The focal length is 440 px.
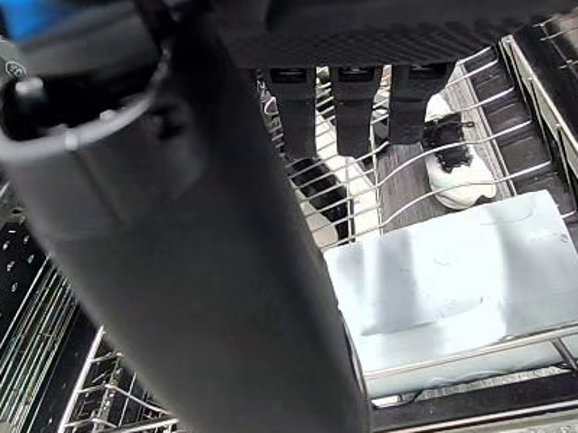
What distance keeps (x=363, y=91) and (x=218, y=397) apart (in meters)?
0.10

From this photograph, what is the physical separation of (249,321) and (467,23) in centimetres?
5.4

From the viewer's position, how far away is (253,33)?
62mm

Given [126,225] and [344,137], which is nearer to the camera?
[126,225]

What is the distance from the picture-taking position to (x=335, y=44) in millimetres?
70

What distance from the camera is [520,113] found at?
274 mm

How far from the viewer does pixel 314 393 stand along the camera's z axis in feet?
0.27

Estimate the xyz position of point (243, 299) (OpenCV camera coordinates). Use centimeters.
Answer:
(-0.7, 1.2, 6.5)

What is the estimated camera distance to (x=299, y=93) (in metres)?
0.13

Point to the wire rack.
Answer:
(492,348)

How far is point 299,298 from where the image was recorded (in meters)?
0.07

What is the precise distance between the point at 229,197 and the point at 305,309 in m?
0.03

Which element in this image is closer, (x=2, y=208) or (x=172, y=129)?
(x=172, y=129)

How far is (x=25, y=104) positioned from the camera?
0.174ft

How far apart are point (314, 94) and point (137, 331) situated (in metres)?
0.09

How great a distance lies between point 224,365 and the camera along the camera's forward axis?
0.235 feet

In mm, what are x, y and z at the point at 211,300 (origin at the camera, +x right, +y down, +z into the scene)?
(-11, 12, 64)
